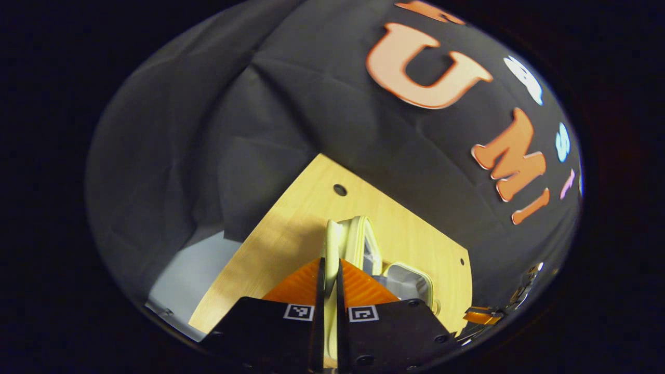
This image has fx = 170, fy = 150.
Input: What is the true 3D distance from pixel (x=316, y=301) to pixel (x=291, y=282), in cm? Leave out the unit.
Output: 2.9
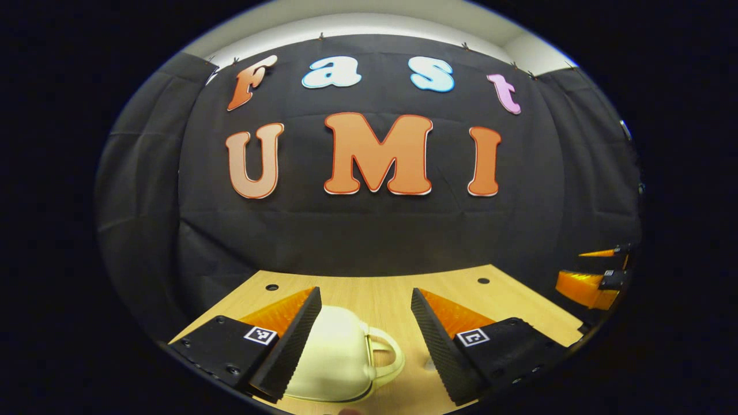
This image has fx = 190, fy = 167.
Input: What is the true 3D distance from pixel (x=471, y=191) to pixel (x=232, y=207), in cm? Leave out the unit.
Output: 95.6
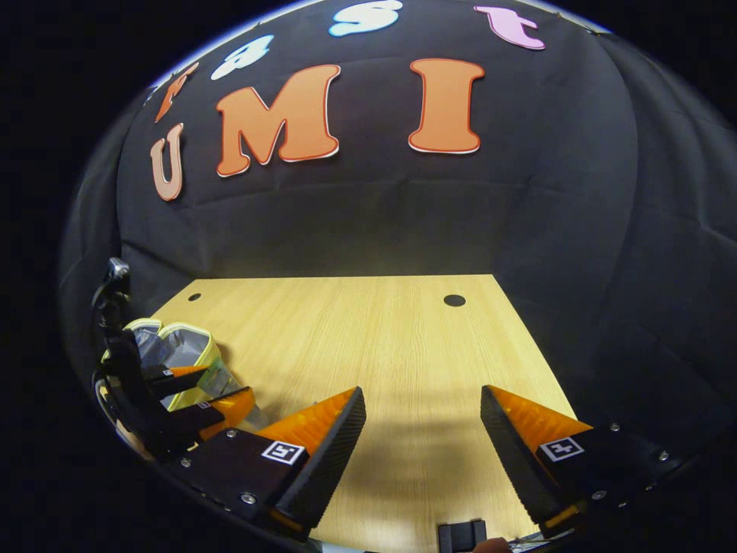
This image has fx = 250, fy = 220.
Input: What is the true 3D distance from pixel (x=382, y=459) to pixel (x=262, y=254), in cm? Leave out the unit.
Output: 70.9
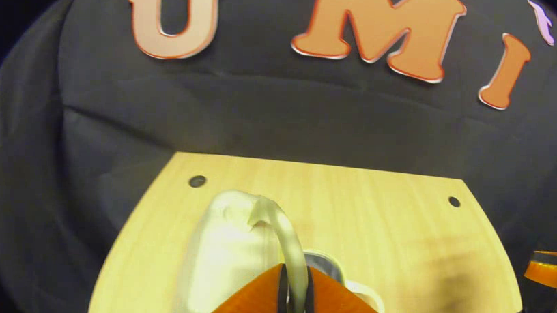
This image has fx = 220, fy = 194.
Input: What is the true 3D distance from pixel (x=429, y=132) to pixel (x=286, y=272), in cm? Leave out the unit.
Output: 57.3
